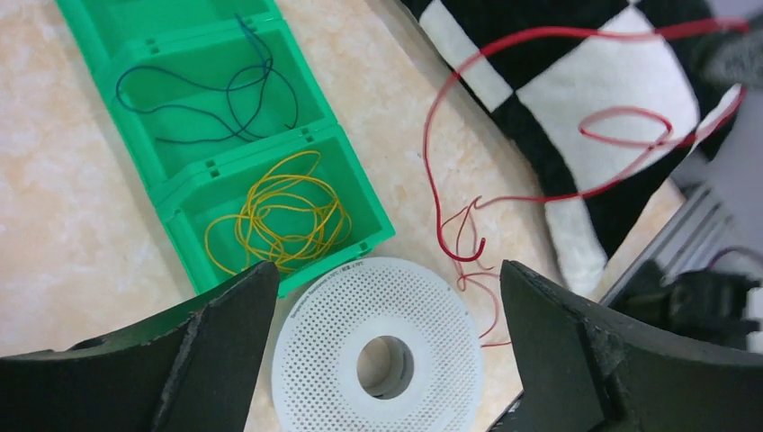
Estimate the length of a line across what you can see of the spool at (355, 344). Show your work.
Real size: about 19.3 cm
Opposite edges: (276, 344), (479, 344)
Apparent size = 479 - 276 = 203 px
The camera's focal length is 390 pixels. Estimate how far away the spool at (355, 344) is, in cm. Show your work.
Depth = focal length * real size / apparent size = 390 * 19.3 / 203 = 37.1 cm
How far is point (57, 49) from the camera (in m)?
0.381
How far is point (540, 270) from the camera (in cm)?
51.1
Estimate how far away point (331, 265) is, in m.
0.343
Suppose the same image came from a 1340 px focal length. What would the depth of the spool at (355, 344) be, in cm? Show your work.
Depth = focal length * real size / apparent size = 1340 * 19.3 / 203 = 127.4 cm
